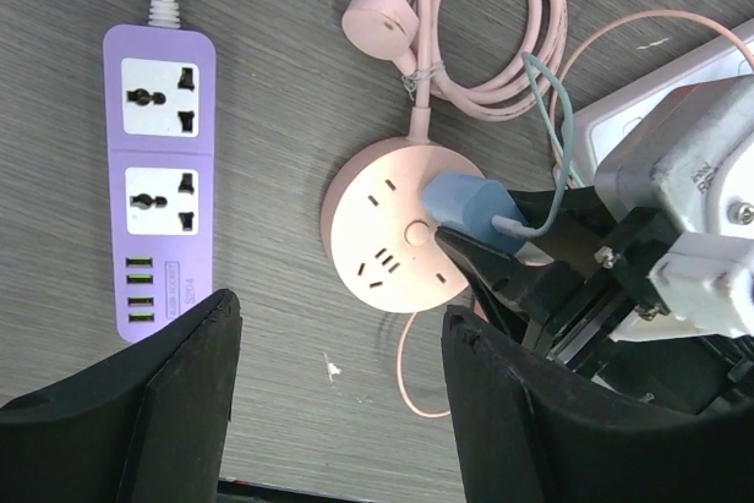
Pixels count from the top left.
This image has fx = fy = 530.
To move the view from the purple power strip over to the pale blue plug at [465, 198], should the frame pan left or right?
Right

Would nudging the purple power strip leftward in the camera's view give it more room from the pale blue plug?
Yes

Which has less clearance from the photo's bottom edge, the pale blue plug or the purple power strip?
The pale blue plug

